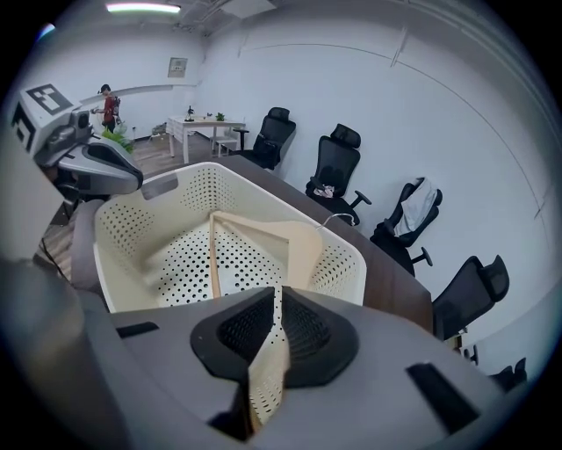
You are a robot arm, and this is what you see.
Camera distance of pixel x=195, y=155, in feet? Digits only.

7.4

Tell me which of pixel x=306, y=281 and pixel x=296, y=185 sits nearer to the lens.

pixel x=306, y=281

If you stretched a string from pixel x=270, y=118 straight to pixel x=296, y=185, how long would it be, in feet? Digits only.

3.4

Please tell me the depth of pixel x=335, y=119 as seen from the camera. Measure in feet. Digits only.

4.0

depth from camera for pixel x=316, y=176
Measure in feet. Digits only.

4.3

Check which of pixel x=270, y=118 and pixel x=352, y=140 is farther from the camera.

pixel x=270, y=118

